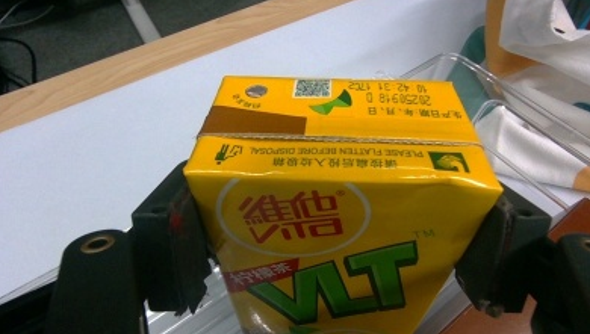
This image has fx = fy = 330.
Q1. For this image, determine the depth of the point at (260, 281). A rough figure will do.
A1. Around 10 cm.

Q2. For this image, determine the depth of the point at (102, 76). A rough figure will do.
A2. Around 33 cm.

Q3. the depth at the point at (201, 247)? A rough figure will do.
A3. Around 8 cm.

